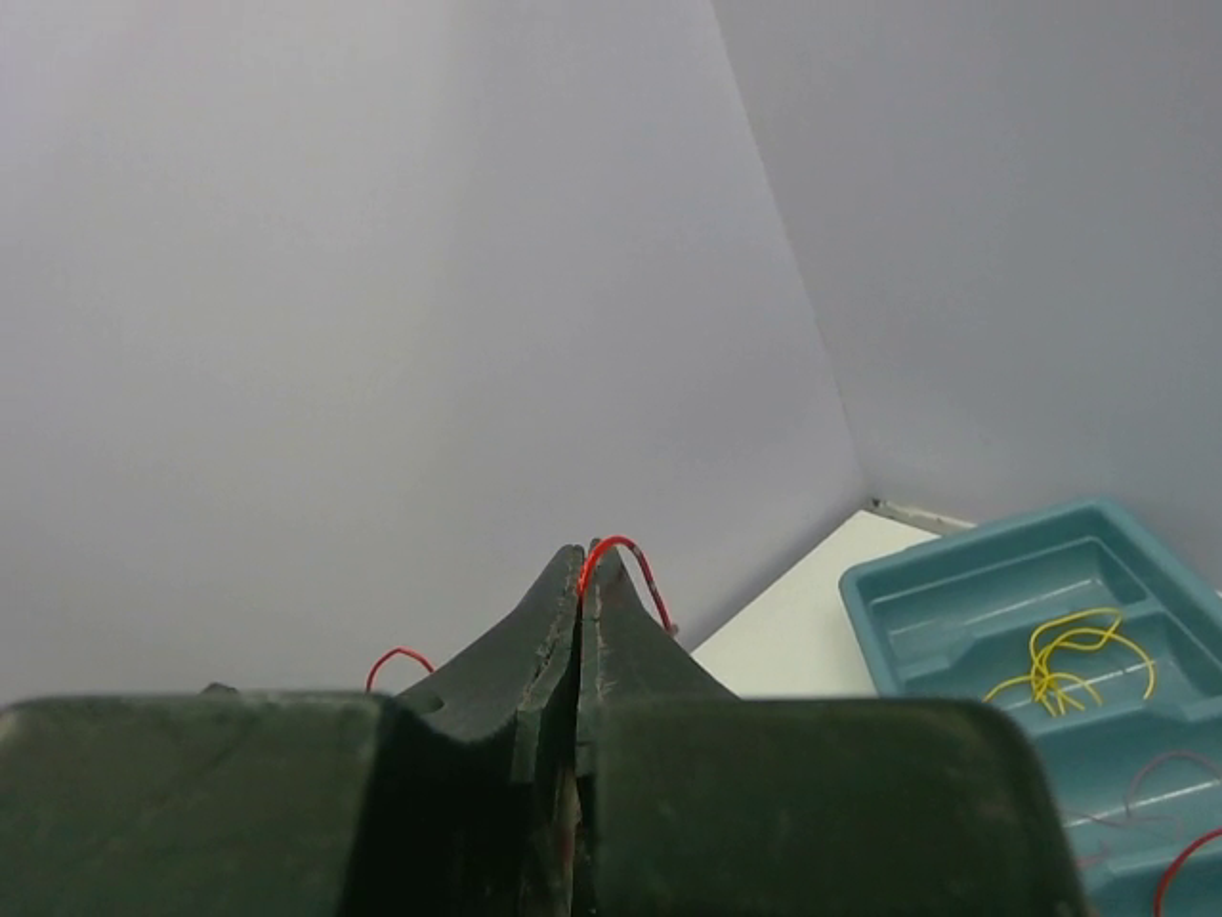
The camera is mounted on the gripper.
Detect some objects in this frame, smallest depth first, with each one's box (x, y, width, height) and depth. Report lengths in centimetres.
teal plastic tray: [840, 501, 382, 416]; 61.4 cm
yellow wire: [983, 608, 174, 108]; 70.7 cm

